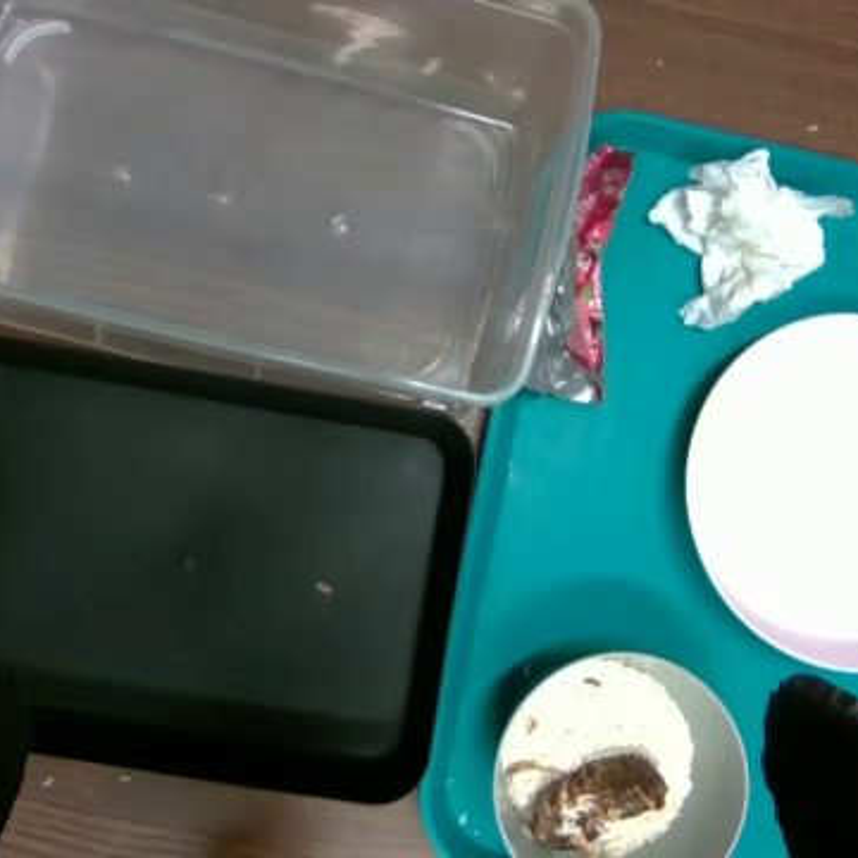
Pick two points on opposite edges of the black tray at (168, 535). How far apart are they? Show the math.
True size ≈ 19.7 cm
Opposite edges: (126, 762), (194, 373)
Size in pixels = √((194 - 126)² + (762 - 373)²) = 395 px
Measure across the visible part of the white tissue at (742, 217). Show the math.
True size ≈ 7.7 cm
Opposite edges: (711, 163), (783, 290)
Size in pixels = √((783 - 711)² + (290 - 163)²) = 146 px
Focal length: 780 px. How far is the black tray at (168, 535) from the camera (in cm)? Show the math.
Distance from the camera = focal length · true size / size in pixels = 780 · 19.7 / 395 = 38.9 cm
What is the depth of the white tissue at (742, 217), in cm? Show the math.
Distance from the camera = focal length · true size / size in pixels = 780 · 7.7 / 146 = 41.1 cm
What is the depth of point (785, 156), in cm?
42.5
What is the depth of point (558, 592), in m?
0.409
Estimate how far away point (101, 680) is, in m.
0.389
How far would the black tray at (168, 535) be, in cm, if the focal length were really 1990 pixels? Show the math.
Distance from the camera = focal length · true size / size in pixels = 1990 · 19.7 / 395 = 99.2 cm
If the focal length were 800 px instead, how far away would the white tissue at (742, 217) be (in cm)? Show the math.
Distance from the camera = focal length · true size / size in pixels = 800 · 7.7 / 146 = 42.2 cm
